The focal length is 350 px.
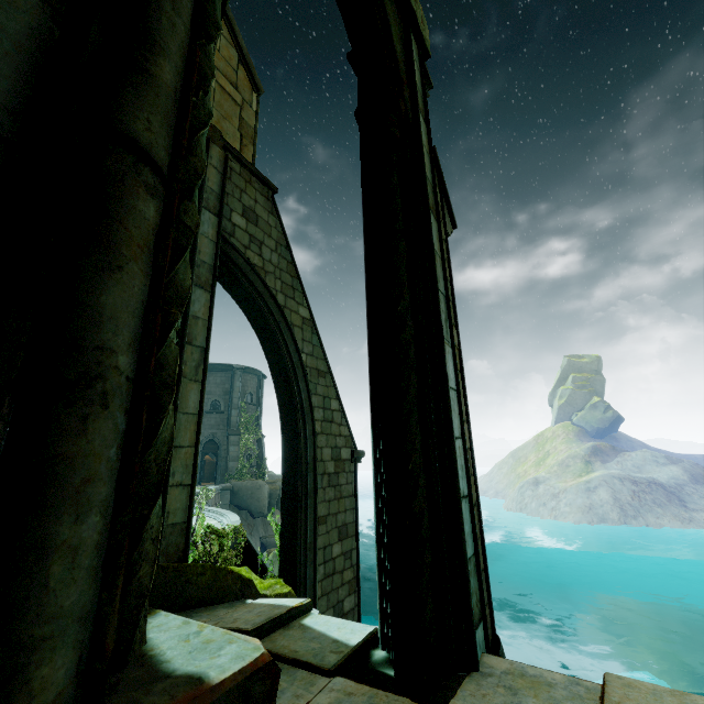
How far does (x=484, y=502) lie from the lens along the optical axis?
198ft

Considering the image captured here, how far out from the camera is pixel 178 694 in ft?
2.33

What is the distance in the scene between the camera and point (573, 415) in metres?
64.2

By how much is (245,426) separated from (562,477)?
38.7m

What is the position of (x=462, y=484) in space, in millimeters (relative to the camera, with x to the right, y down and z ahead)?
(985, 1181, 3137)

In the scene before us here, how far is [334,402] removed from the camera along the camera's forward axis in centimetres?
897

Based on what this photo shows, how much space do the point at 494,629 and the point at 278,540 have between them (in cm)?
559

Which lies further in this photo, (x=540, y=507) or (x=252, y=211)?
(x=540, y=507)

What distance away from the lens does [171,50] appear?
43.5 inches

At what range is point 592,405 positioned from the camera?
62.2 meters

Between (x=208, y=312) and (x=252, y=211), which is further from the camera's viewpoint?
(x=252, y=211)

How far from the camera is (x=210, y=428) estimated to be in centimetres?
2891

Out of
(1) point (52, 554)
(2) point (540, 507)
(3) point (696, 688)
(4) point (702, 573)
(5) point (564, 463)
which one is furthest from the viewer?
(5) point (564, 463)

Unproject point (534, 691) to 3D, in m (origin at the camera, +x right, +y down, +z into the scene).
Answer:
(1.20, 2.24, 2.32)

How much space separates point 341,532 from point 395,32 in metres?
9.04

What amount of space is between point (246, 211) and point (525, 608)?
118 feet

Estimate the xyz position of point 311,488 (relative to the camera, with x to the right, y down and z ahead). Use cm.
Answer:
(-88, 299, 769)

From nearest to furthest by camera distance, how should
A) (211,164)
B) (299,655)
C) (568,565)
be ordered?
(299,655), (211,164), (568,565)

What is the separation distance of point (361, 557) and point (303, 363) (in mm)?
56289

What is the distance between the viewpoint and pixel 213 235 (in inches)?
249

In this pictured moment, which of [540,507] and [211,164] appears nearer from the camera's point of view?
[211,164]

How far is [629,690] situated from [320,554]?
617cm

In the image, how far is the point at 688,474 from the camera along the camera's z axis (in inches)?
1528
